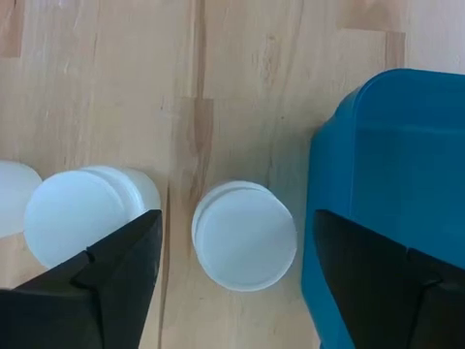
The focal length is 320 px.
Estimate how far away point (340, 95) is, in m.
0.185
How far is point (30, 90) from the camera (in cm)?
17.9
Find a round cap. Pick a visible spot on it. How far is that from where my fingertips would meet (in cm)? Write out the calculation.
Where the fingertips would meet: at (246, 225), depth ~ 10.9 cm
Round cap: at (246, 231), depth ~ 11.1 cm
Forward = object depth - fingertip depth = 11.1 - 10.9 = 0.2 cm
Right of the fingertips ~ 0.0 cm
Down from the fingertips ~ 0.2 cm
Straight-line distance = sqrt(forward**2 + right**2 + down**2) = sqrt(0.2**2 + 0.0**2 + 0.2**2) = 0.3 cm
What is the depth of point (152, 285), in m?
0.095
